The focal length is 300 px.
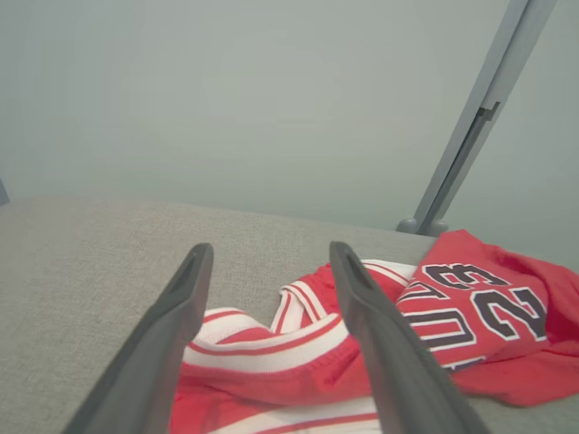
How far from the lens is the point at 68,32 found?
48.4cm

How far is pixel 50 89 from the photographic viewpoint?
0.53m

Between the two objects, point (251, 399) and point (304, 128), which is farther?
point (304, 128)

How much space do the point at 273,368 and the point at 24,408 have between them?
0.486ft

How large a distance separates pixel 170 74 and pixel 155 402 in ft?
1.90

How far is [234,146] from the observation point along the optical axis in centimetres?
59.4

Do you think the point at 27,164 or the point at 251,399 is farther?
the point at 27,164

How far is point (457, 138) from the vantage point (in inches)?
23.18

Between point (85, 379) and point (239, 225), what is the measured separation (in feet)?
0.70

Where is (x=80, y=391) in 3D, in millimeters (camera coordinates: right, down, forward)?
(-126, 106, 165)

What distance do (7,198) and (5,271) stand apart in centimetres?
60.4

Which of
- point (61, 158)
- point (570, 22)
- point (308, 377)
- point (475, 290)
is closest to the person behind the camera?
point (308, 377)

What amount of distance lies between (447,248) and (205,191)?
1.580 ft

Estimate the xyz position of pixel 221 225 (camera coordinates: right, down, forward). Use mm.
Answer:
(-79, 11, 344)

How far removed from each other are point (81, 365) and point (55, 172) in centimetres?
61.9

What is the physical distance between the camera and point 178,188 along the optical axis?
644 mm

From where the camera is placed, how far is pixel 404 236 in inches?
15.44

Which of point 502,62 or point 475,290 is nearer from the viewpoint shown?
point 475,290

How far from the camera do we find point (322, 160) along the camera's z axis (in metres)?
0.61

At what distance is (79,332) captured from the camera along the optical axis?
0.20m

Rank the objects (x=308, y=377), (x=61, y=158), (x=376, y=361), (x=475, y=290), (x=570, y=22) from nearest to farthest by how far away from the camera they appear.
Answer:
(x=376, y=361) < (x=308, y=377) < (x=475, y=290) < (x=570, y=22) < (x=61, y=158)

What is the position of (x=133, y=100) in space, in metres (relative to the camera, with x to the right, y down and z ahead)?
(-0.291, -0.218, 0.546)

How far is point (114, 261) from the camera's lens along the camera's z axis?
0.863 feet
